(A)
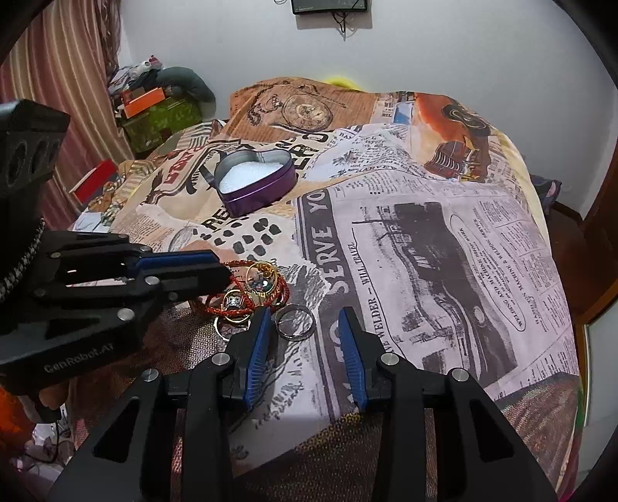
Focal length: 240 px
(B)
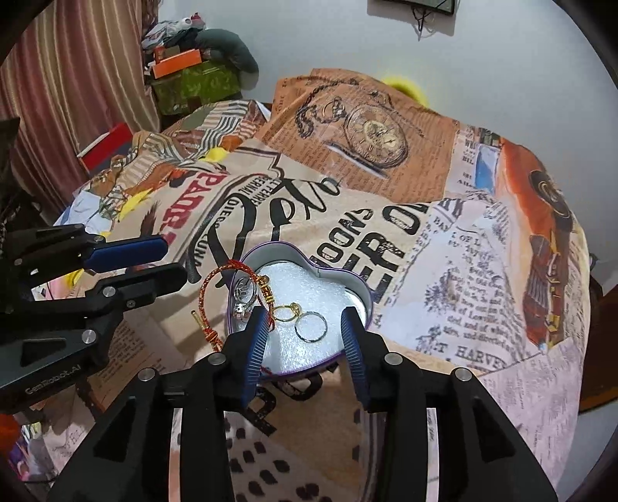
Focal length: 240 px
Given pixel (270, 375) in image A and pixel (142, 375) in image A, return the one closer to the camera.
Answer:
pixel (142, 375) in image A
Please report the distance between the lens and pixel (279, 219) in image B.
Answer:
It's about 9.3 inches away.
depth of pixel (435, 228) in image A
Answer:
7.5 inches or so.
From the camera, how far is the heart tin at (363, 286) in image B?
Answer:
6.2 inches, roughly.
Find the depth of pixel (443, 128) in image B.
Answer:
That's 17.3 inches.
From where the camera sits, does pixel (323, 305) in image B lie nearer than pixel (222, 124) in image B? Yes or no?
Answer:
yes
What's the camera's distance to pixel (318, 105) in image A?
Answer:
Maybe 21.1 inches.
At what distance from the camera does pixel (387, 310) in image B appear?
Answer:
It's about 6.9 inches away.
